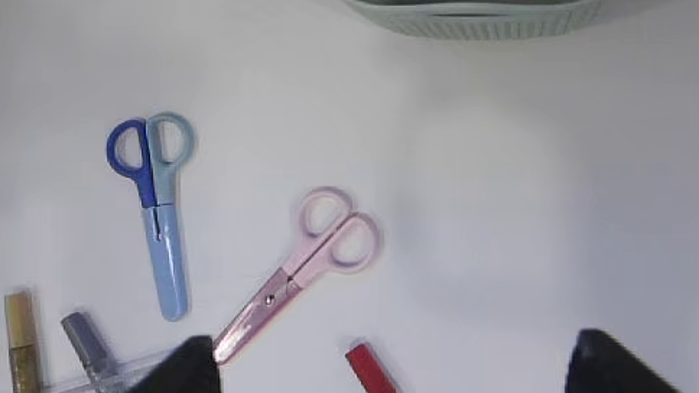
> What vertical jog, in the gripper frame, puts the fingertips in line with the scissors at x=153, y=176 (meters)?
0.088 m down
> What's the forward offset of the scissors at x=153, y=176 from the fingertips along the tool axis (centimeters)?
Roughly 29.7 cm
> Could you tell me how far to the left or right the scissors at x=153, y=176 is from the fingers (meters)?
0.135 m left
